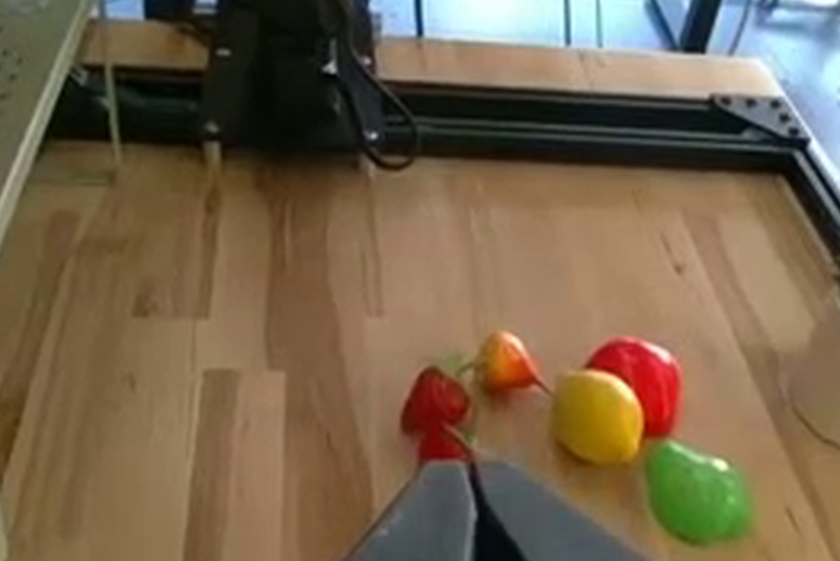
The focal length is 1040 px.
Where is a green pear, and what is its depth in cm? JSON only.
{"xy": [700, 498], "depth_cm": 50.1}
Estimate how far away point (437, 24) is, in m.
2.805
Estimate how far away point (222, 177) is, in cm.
69.6
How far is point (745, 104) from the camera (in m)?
0.794
